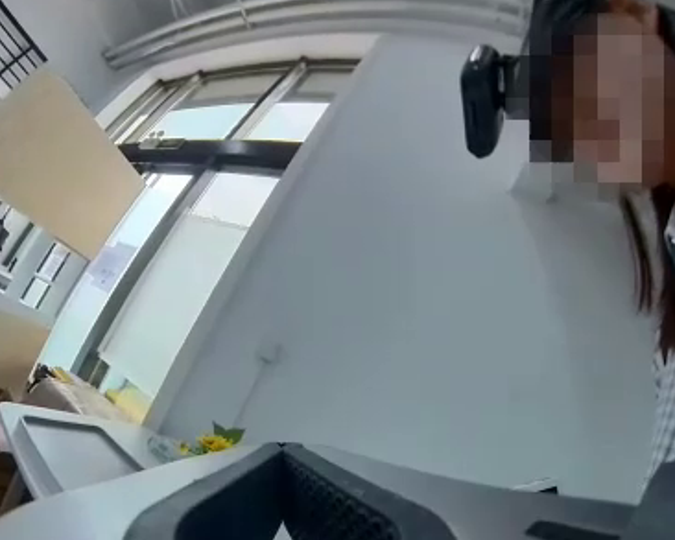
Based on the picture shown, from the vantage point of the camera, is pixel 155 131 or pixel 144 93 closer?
pixel 155 131

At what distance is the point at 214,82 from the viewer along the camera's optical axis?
10.818 feet

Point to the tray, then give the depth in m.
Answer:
(69, 443), 0.371 m

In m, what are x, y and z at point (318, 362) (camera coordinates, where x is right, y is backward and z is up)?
(-0.064, -0.985, -0.337)

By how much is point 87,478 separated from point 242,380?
0.654 meters

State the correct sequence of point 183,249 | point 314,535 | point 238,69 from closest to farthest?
point 314,535 → point 183,249 → point 238,69

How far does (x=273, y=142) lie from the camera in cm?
204.1

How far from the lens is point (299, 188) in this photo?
1.439 m

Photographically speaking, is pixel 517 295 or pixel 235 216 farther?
pixel 235 216

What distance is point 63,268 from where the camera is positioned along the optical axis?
3.917ft

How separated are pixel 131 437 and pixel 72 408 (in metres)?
0.290

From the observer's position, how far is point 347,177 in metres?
1.449

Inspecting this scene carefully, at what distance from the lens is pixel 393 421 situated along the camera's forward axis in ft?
2.845

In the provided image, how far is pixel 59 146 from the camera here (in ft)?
3.047

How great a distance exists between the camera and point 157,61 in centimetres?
317.2

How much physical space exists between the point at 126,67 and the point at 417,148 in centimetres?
474.8

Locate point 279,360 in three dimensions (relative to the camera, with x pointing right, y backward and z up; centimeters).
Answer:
(-21.3, -99.5, -34.1)

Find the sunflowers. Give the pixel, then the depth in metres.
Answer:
(213, 439), 0.626 metres

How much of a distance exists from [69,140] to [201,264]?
1066 mm
